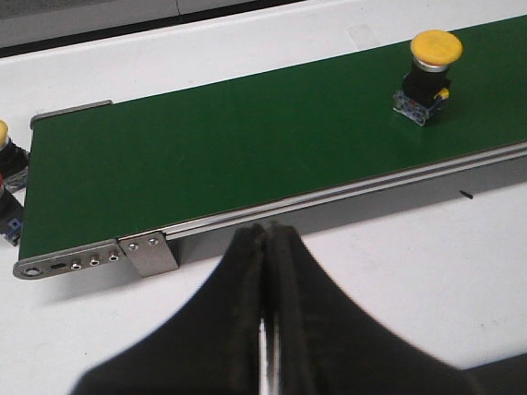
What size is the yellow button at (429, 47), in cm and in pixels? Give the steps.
True size ≈ 3.7 cm
Edge pixels: (411, 47), (461, 47)
Size in the image = 461 - 411 = 50 px
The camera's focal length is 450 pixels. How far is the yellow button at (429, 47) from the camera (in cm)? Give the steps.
Depth = focal length * true size / size in the image = 450 * 3.7 / 50 = 33.3 cm
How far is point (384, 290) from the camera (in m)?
0.383
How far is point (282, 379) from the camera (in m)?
0.074
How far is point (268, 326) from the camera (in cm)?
10.7
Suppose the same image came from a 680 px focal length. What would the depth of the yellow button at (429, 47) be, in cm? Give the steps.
Depth = focal length * true size / size in the image = 680 * 3.7 / 50 = 50.3 cm
